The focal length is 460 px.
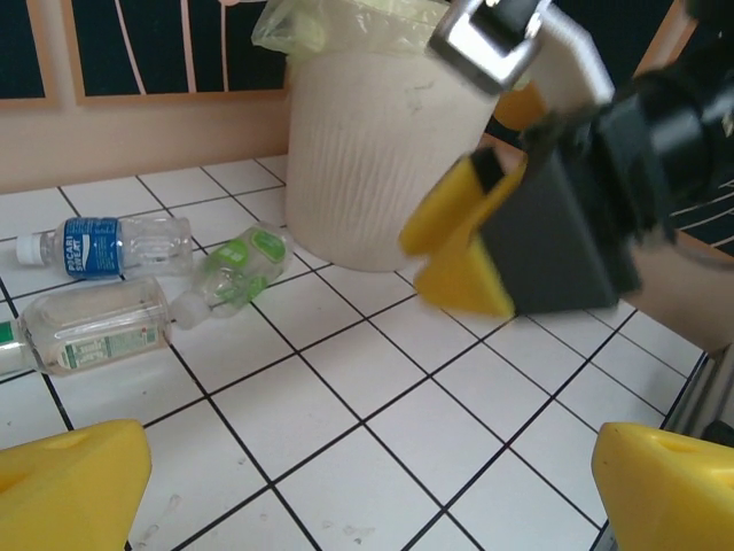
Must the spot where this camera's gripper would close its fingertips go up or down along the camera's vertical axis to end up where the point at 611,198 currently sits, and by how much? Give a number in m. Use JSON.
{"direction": "up", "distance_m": 0.062}

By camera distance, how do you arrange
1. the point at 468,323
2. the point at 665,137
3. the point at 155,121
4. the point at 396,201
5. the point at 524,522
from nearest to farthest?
the point at 665,137
the point at 524,522
the point at 396,201
the point at 468,323
the point at 155,121

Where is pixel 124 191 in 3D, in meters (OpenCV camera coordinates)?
(-0.331, -0.120, 0.620)

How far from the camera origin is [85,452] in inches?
2.97

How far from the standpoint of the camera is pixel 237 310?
0.491 metres

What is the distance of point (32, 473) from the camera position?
6.9cm

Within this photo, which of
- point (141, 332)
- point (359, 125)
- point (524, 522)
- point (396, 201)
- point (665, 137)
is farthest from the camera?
point (396, 201)

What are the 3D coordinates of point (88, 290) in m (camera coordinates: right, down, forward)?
(-0.245, 0.011, 0.400)

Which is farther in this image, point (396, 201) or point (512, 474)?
point (396, 201)

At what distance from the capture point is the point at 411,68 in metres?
0.424

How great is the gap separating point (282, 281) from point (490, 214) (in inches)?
16.56

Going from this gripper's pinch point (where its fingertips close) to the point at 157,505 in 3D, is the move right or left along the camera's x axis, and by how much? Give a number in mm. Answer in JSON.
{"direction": "left", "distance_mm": 150}

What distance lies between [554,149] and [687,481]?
0.347 ft

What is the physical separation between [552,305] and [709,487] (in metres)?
0.095

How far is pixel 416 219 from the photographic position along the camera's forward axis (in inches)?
10.18

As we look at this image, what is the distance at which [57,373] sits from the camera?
0.381 meters

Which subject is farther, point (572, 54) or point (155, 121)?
point (155, 121)

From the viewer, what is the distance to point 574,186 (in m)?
0.149

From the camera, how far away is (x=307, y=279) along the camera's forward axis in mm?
560

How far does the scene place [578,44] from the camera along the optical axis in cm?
17.6

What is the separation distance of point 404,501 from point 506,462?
112mm

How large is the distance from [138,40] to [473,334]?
0.561 metres

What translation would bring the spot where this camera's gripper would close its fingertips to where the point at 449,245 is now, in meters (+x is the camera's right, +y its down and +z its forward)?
(0.030, -0.047, 0.077)

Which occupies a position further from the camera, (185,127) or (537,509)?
(185,127)

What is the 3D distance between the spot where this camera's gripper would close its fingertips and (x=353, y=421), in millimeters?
335

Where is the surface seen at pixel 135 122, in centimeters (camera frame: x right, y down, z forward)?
(-31.9, -21.7, 62.8)

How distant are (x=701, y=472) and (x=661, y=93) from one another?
0.551ft
